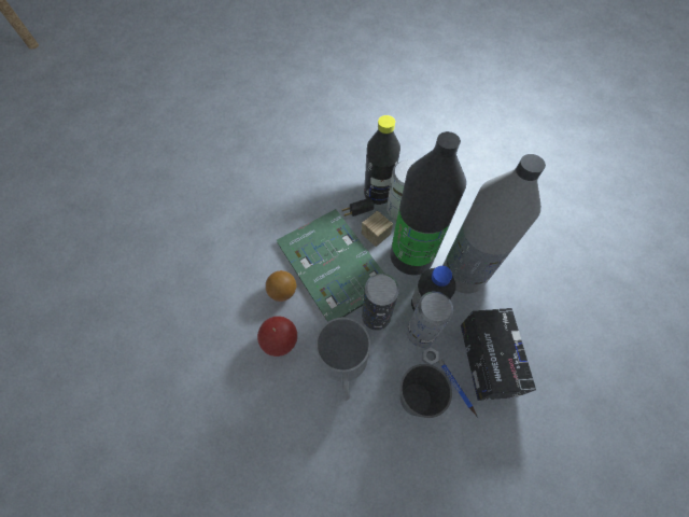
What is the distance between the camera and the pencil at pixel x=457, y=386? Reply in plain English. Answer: The pencil at pixel x=457, y=386 appears at a camera distance of 25 inches.
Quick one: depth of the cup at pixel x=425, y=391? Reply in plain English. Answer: The depth at the cup at pixel x=425, y=391 is 25 inches.
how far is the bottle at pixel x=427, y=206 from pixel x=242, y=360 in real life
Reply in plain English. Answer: The direct distance between pixel x=242, y=360 and the bottle at pixel x=427, y=206 works out to 16 inches.
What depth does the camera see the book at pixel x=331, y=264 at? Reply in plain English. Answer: The book at pixel x=331, y=264 lies at roughly 29 inches from the camera.
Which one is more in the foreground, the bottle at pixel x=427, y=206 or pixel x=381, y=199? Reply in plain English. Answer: Between the bottle at pixel x=427, y=206 and pixel x=381, y=199, the lens is nearest to the bottle at pixel x=427, y=206.
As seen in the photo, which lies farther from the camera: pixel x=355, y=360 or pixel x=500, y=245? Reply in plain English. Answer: Of pixel x=355, y=360 and pixel x=500, y=245, the camera is farther from pixel x=355, y=360.
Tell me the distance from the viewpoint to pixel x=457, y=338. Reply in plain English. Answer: The camera is separated from pixel x=457, y=338 by 27 inches.
